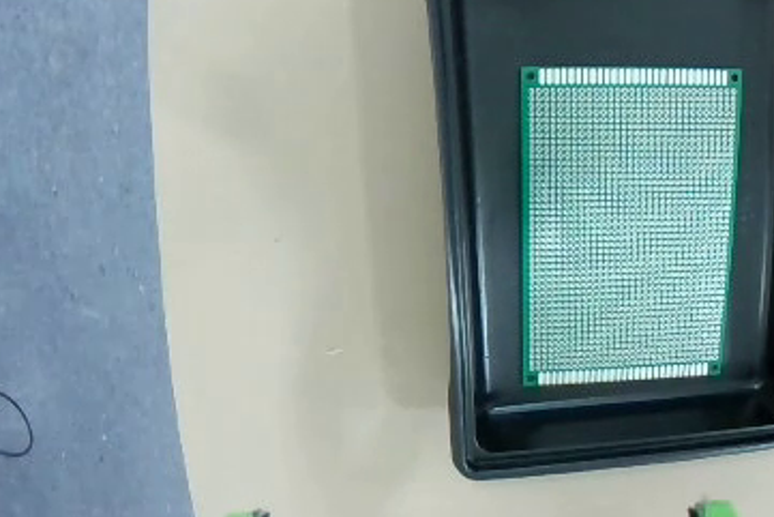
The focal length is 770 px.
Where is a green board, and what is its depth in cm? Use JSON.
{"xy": [631, 149], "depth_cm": 26.5}
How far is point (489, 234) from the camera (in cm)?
27.1
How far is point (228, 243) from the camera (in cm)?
26.9
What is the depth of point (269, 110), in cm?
25.4
